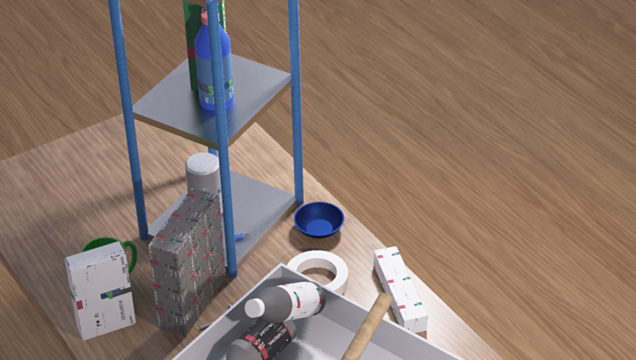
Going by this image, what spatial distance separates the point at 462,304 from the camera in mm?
3476

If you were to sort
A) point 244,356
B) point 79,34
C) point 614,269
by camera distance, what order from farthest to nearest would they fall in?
point 79,34 → point 614,269 → point 244,356

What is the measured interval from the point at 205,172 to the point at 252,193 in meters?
0.165

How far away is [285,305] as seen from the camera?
2.267 m

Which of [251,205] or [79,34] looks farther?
[79,34]

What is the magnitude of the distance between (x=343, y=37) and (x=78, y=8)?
2.944 feet

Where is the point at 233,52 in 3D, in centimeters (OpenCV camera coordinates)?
(-26.8, -40.6, 434.3)

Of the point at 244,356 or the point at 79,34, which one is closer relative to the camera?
the point at 244,356

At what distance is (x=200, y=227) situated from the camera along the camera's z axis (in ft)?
7.731

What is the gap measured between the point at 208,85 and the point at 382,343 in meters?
0.542

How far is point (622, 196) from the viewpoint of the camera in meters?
3.782

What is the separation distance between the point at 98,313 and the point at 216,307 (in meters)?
0.216

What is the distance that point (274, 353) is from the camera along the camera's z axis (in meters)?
2.336

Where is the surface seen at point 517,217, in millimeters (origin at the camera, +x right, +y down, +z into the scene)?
(542, 101, 3725)

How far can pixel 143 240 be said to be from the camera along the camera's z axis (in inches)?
102.76

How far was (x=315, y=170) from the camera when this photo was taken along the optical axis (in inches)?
153.09

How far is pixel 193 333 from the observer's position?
2.425 metres
